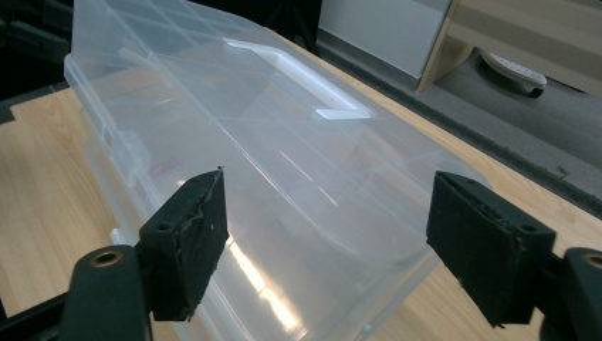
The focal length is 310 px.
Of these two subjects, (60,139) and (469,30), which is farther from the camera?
(469,30)

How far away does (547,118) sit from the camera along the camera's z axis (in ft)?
4.936

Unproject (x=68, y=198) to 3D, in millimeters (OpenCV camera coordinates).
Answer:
(-294, 36, 389)

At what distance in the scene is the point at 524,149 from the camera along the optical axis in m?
1.340

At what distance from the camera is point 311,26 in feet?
5.700

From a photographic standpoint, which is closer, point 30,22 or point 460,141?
point 30,22

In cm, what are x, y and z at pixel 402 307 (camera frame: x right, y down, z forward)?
(10.8, 14.6, 32.6)

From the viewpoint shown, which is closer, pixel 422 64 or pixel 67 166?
pixel 67 166

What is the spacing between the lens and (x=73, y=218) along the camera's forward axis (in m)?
0.371

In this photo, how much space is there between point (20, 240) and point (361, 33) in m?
1.698

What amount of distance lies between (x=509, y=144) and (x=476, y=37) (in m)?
0.489

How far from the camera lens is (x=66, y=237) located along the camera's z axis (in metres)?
0.354

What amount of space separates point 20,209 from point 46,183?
0.136 feet

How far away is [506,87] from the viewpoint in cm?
166.7

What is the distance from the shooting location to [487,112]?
1.503 metres

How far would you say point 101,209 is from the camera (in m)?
0.382

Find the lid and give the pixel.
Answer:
(234, 120)

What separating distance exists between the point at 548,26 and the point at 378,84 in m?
0.724
